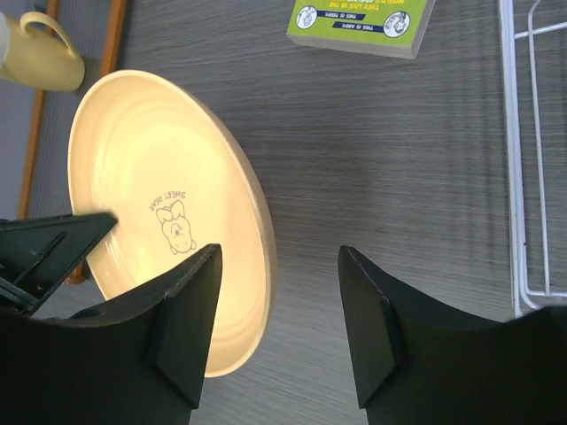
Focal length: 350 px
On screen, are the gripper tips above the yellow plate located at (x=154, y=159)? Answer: no
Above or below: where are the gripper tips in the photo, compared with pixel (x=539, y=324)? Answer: above
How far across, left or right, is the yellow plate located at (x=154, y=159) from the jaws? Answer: 8.6 cm to the left
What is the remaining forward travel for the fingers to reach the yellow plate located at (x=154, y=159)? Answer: 9.5 cm
